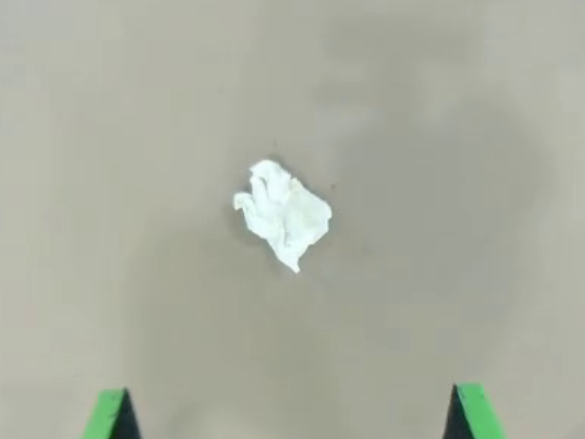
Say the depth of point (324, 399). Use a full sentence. In this image, the depth of point (324, 399) is roughly 35.5 centimetres.
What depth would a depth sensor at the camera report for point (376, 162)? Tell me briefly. The range from the camera to point (376, 162) is 32.1 centimetres.
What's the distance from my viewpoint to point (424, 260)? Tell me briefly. The camera sees point (424, 260) at a depth of 32.8 centimetres.
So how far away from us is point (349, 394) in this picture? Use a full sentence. As far as I can tell, point (349, 394) is 35.3 centimetres from the camera.
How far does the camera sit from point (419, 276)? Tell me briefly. Measured from the camera, point (419, 276) is 33.1 centimetres away.
